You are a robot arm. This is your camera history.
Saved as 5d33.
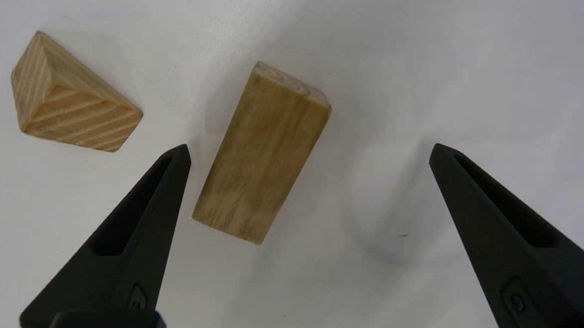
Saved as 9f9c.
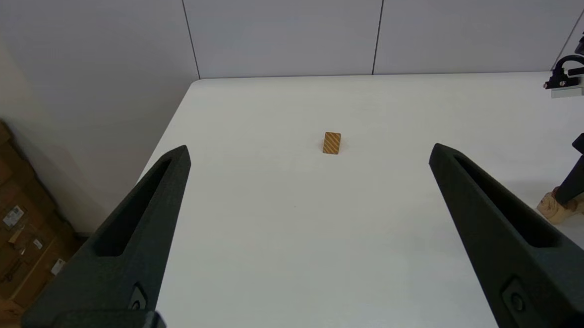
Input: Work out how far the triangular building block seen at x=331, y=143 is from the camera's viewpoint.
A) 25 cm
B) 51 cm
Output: B) 51 cm
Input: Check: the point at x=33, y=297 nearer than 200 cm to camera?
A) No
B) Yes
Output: B) Yes
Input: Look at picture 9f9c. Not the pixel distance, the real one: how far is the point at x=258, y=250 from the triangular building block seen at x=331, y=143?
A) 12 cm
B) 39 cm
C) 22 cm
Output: C) 22 cm
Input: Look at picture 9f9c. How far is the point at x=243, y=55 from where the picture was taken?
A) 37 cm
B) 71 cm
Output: B) 71 cm
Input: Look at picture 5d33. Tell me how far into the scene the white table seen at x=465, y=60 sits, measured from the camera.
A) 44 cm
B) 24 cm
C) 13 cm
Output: C) 13 cm
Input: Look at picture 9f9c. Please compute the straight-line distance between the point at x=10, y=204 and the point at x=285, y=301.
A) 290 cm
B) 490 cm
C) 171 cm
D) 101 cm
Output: D) 101 cm
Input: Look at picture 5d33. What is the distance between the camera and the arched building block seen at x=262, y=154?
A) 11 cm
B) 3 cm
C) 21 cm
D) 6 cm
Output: A) 11 cm
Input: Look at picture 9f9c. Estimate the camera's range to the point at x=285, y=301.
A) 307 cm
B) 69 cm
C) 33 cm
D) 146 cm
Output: C) 33 cm
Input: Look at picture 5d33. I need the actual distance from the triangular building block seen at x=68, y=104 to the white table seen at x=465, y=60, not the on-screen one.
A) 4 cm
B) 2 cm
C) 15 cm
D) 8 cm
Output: C) 15 cm
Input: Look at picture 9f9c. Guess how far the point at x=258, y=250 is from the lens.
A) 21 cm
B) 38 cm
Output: B) 38 cm
